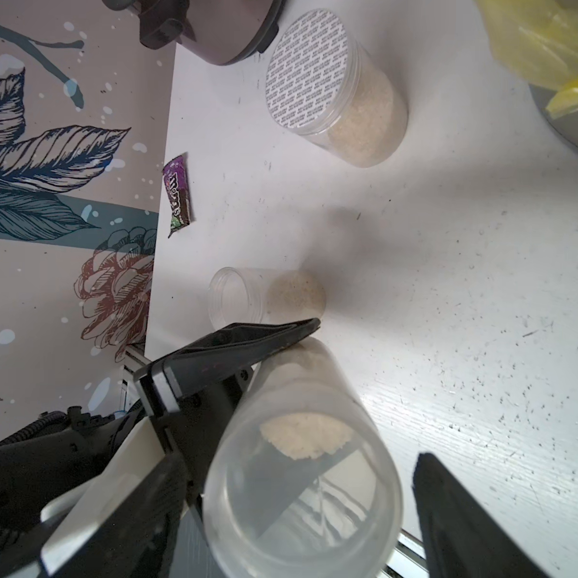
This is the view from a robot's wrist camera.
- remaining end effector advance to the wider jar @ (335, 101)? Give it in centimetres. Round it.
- Roughly 21 cm ahead of the tips.
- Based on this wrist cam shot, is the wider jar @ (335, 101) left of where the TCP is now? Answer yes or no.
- No.
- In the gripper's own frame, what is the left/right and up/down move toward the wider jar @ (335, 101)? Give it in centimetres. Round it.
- The gripper should go 3 cm right and 9 cm up.
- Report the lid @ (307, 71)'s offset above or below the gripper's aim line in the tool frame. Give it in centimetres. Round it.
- The up/down offset of the lid @ (307, 71) from the tool axis, in the gripper's own frame, is 11 cm up.
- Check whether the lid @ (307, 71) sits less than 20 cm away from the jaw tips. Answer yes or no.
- No.
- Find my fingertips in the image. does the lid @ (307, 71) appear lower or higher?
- The lid @ (307, 71) is higher in the image.
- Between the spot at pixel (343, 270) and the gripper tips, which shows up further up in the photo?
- In the photo, the spot at pixel (343, 270) appears further up.
